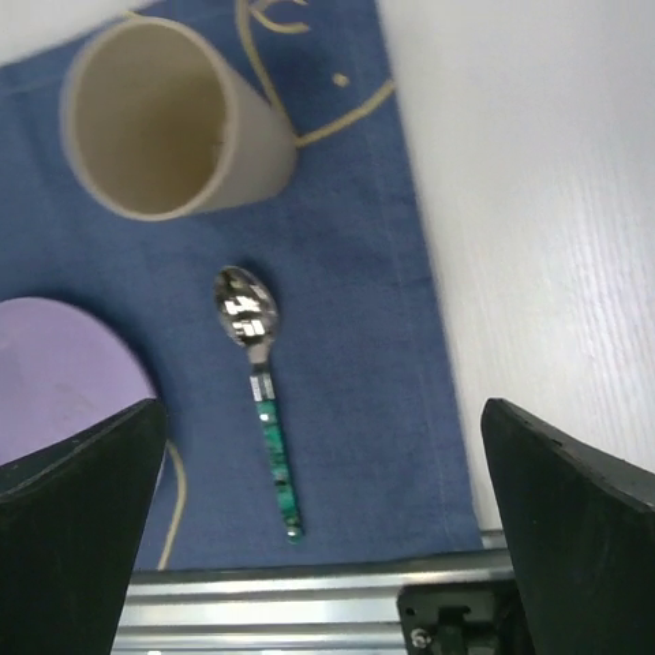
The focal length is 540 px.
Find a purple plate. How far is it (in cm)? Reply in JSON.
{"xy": [37, 371], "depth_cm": 43.3}
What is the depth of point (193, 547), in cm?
43.2
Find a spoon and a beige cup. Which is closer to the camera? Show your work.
Spoon: pixel (246, 306), depth ≈ 35.9 cm
Beige cup: pixel (169, 137), depth ≈ 31.0 cm
Compare the depths: 31.0 < 35.9
Closer to the camera: beige cup
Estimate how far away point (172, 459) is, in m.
0.42
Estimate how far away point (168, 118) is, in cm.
30.3
